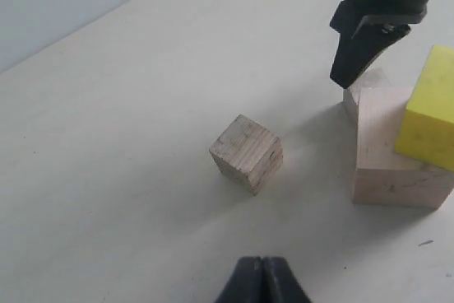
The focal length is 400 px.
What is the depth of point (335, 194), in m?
0.402
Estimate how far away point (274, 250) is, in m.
0.388
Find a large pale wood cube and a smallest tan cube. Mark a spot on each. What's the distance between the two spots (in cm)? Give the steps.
Large pale wood cube: pixel (390, 179), depth ~ 33.6 cm
Smallest tan cube: pixel (247, 152), depth ~ 38.0 cm
Offset in the image plane ~ 12.2 cm
Depth offset = 38.0 - 33.6 = 4.4 cm
Straight-line distance = sqrt(offset in the image plane**2 + depth offset**2) = sqrt(12.2**2 + 4.4**2) = 13.0 cm
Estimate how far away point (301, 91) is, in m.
0.459
